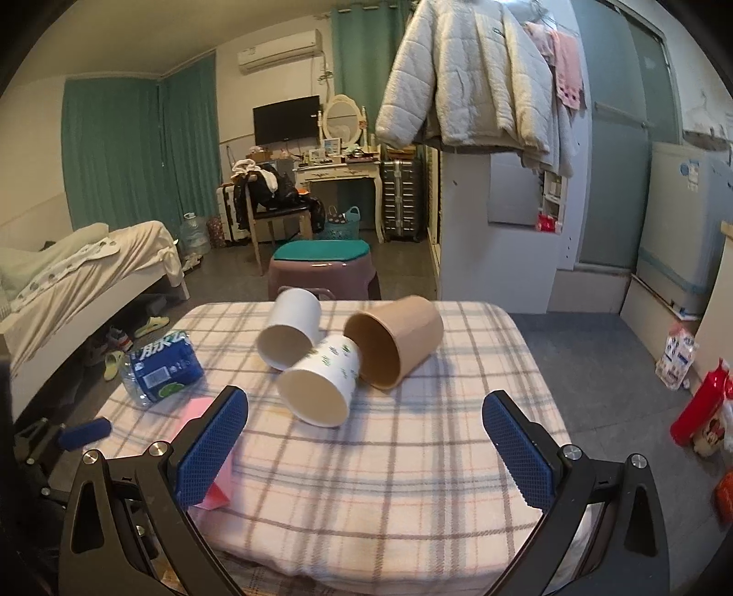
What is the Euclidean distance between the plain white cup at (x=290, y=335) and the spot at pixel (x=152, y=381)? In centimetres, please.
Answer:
It comes to 18.8 centimeters.
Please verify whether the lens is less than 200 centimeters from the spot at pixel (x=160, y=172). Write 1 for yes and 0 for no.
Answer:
0
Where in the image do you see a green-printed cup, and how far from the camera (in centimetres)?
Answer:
(x=321, y=385), 23.8 centimeters
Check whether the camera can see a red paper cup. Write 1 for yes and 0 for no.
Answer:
0
